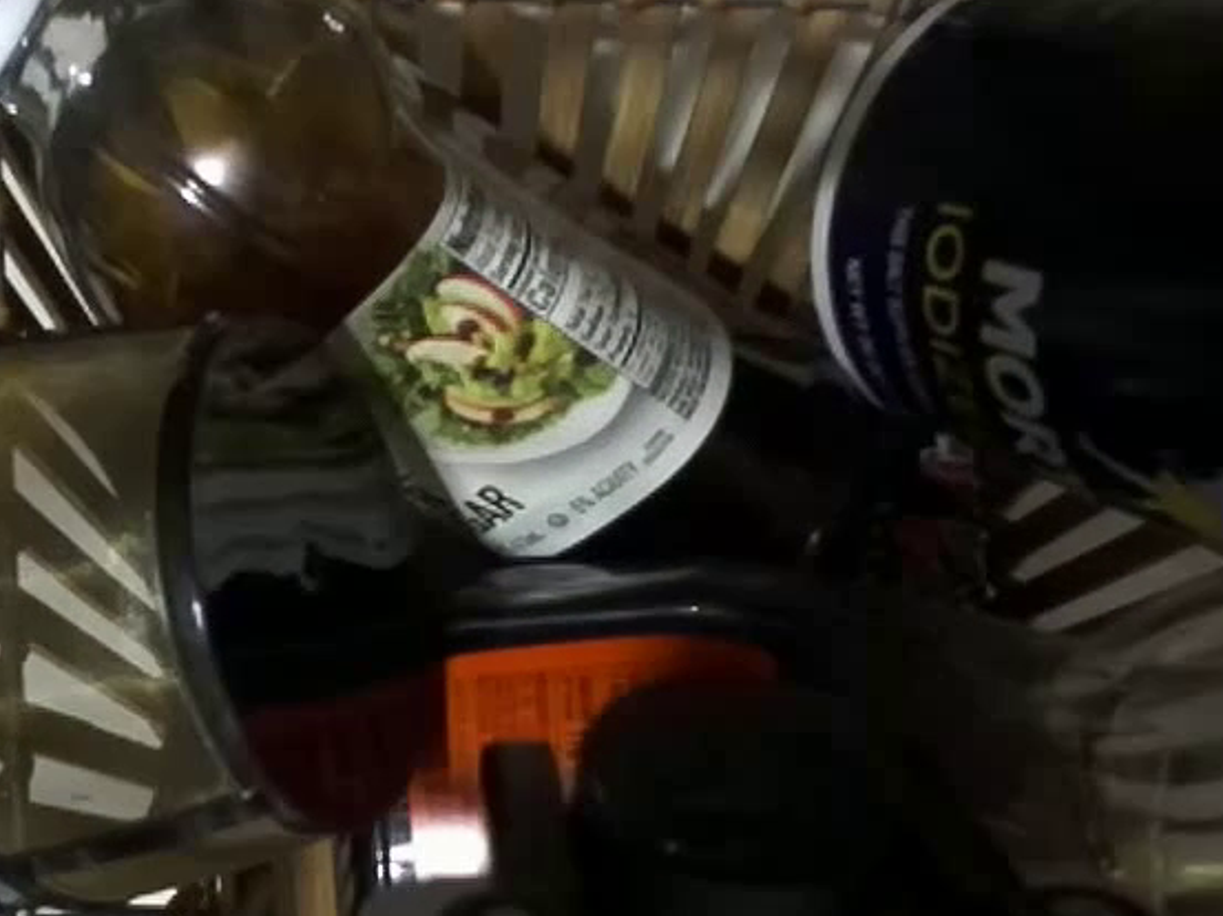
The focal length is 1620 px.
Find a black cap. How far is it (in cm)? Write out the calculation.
Position in the image: (726, 824)
Opposite edges: (573, 828), (881, 828)
Apparent size = 881 - 573 = 308 px
Real size ≈ 2.8 cm
Depth = focal length · real size / apparent size = 1620 · 2.8 / 308 = 14.7 cm
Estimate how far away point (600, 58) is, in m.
0.302
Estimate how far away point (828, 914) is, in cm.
14.2
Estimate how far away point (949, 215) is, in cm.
25.3
